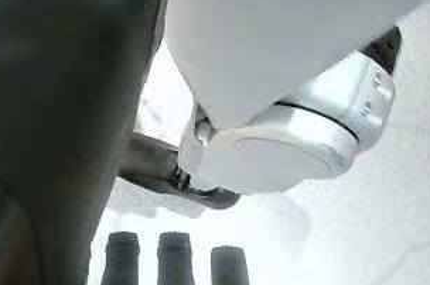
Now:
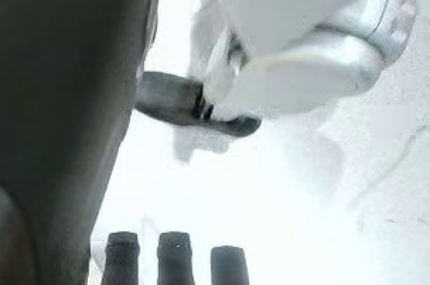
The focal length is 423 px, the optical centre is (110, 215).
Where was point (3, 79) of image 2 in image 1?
on the gripper
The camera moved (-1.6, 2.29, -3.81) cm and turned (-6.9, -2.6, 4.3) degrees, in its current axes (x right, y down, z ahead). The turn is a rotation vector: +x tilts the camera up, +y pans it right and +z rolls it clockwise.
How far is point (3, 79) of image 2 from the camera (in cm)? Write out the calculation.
Match in image 1: it moves with the camera, so can't triangulate
Depth by eye ≈ 6.1 cm
